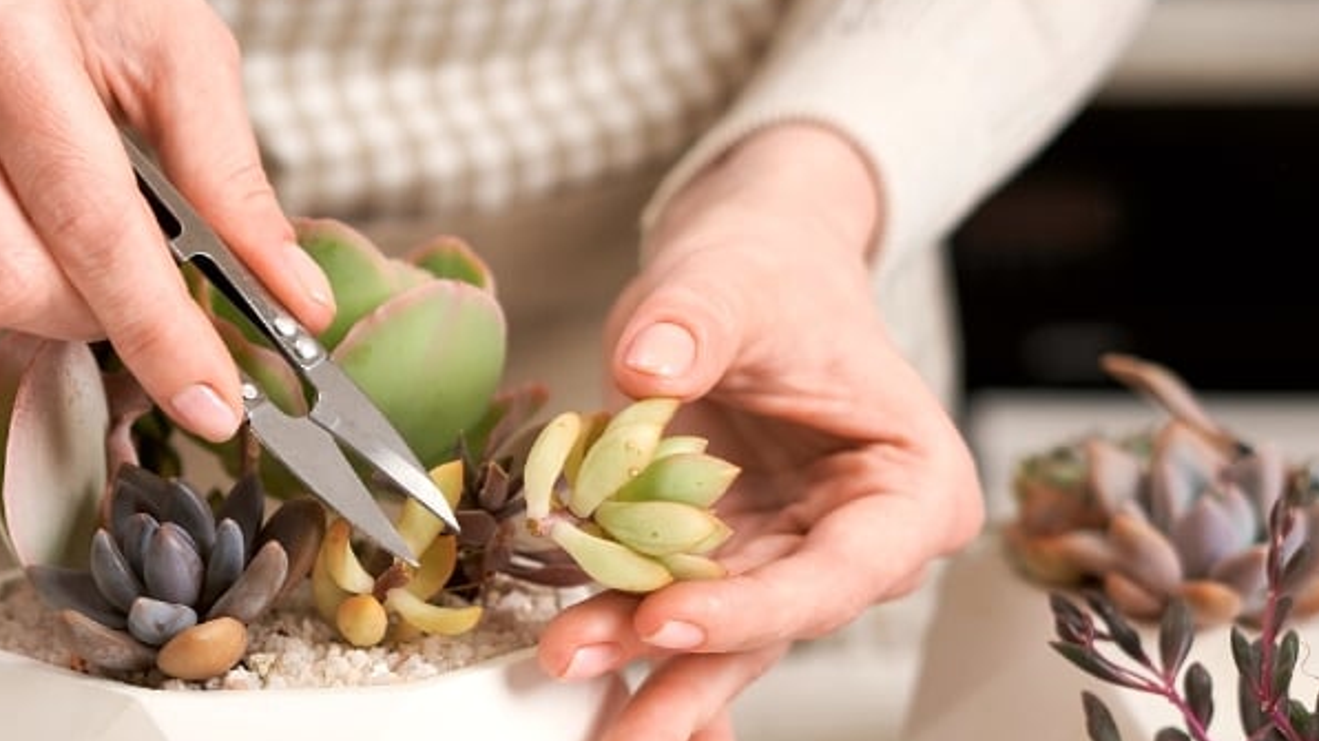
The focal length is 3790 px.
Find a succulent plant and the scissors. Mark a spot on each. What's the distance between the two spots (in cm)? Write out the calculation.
Succulent plant: pixel (1180, 518), depth ≈ 93.6 cm
Scissors: pixel (317, 374), depth ≈ 85.1 cm
Difference across the image ≈ 21.2 cm
Depth difference = 93.6 - 85.1 = 8.5 cm
Total distance = sqrt(difference across the image^2 + depth difference^2) = sqrt(21.2^2 + 8.5^2) = 22.8 cm
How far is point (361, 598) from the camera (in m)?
0.84
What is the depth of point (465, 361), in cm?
87.2
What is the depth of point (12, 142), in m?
0.83
